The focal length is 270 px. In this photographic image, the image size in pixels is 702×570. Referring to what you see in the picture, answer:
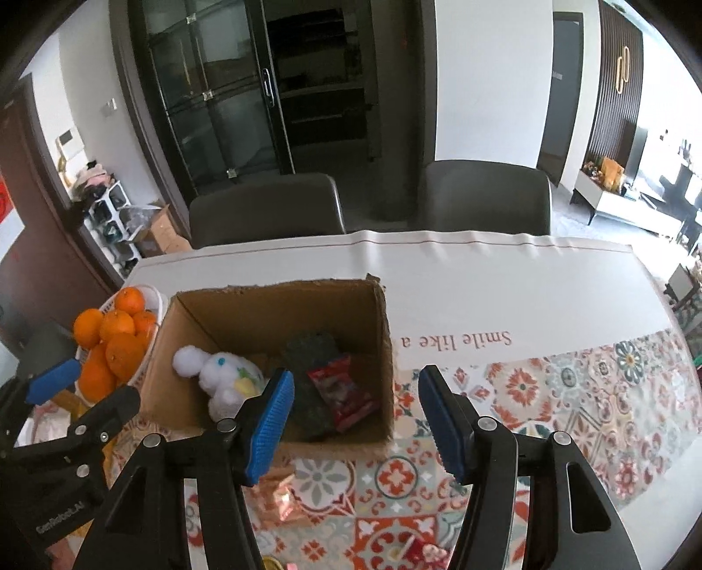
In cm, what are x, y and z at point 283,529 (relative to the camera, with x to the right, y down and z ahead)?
(-8.3, 26.4, 22.2)

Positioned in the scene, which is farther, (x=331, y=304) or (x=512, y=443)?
(x=331, y=304)

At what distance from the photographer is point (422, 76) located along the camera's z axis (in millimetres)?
847

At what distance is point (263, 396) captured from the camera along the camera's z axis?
94mm

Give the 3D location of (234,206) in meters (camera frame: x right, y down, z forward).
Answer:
(-0.261, -0.207, 0.518)

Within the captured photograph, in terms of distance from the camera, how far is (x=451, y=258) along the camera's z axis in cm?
46.9

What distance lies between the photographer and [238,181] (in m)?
1.344

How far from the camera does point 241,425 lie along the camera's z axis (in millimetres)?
77

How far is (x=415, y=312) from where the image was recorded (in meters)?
0.402

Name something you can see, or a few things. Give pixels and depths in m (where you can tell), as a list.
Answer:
- box (382, 333)
- bunny (220, 373): 0.261 m
- red packet (342, 390): 0.278 m

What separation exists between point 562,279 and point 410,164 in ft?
4.045

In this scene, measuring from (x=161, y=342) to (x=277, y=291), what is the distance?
14.0 centimetres

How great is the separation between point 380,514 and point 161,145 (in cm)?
181.6

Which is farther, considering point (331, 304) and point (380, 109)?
point (380, 109)

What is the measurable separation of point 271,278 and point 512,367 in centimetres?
42.5

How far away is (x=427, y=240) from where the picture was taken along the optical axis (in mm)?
503

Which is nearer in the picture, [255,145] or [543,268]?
[543,268]

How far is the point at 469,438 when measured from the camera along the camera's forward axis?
70mm
